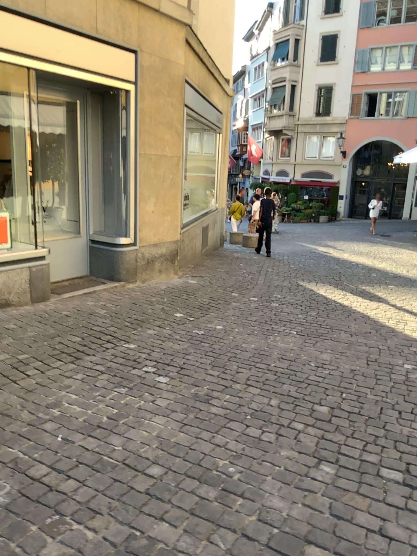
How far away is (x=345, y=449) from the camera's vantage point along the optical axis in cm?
245

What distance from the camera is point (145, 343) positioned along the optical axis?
3.87 m

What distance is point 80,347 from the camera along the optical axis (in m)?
3.66

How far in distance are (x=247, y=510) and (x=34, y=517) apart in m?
0.86

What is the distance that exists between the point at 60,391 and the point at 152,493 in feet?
3.79

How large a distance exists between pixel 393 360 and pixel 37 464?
9.65ft

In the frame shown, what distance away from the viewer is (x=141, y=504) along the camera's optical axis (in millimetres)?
1926

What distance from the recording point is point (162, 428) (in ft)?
8.32

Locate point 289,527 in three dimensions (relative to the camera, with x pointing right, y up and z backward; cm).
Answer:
(33, -103, -186)

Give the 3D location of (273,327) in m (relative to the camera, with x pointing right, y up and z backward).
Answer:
(0.66, -0.56, -4.58)

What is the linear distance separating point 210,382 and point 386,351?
5.90 ft

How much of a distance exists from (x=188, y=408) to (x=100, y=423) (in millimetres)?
545

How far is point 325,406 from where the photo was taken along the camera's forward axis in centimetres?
295

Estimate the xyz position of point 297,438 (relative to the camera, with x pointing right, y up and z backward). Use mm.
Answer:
(493, -915, -2525)

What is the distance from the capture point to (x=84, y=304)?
486 centimetres

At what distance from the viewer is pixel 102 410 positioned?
8.81 ft

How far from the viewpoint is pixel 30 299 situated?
4.80 metres

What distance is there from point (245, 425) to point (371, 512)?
84cm
